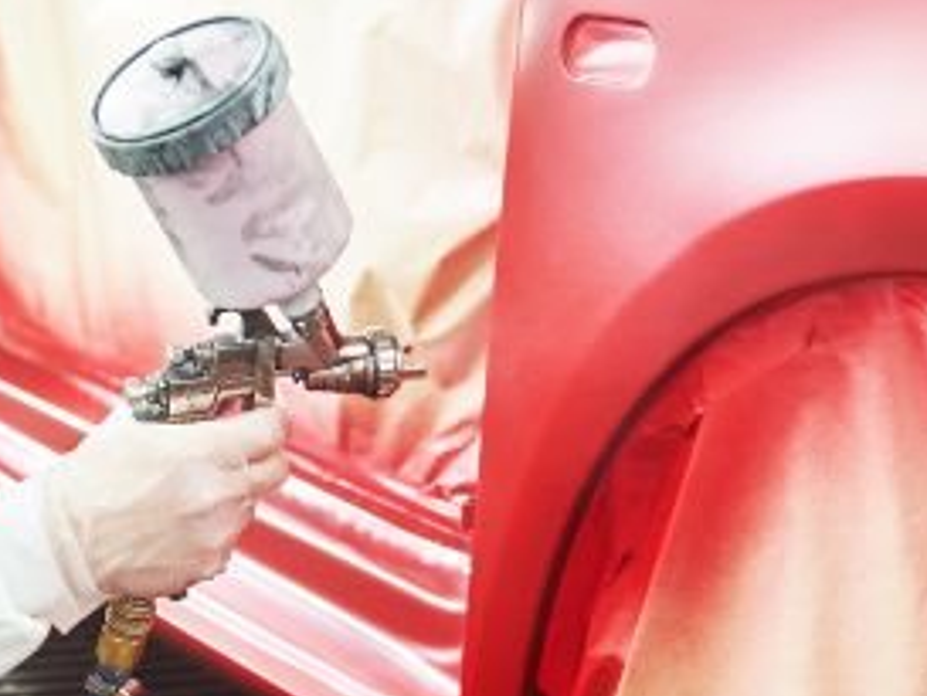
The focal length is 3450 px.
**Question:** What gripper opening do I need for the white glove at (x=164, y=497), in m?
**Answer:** approx. 0.116m

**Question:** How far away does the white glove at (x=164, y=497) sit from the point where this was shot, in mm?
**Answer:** approx. 1707mm

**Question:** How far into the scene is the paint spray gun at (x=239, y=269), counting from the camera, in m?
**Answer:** approx. 1.687m

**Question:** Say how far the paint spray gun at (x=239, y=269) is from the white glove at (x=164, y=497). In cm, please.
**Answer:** approx. 11.9cm

